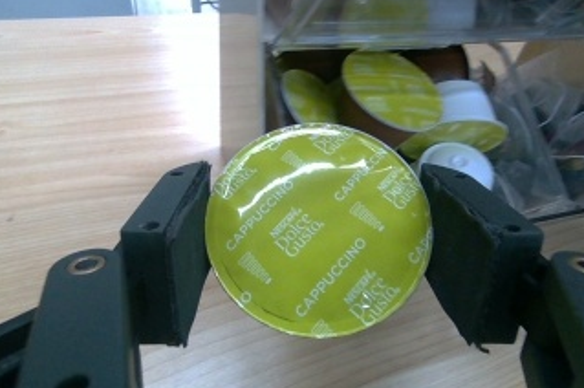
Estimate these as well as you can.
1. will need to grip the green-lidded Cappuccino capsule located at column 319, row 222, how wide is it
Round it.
5 centimetres
